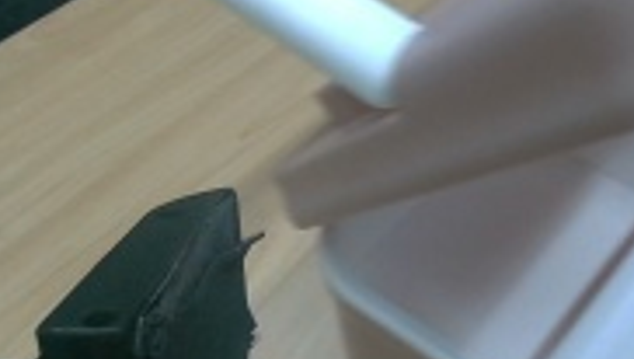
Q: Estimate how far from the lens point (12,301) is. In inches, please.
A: 14.9 in
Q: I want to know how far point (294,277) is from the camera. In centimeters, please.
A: 36.9 cm
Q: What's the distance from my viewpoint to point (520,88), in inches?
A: 4.6 in
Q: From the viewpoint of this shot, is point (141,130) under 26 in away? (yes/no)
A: yes
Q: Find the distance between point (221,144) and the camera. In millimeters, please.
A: 438 mm
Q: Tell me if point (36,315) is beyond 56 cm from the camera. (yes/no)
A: no
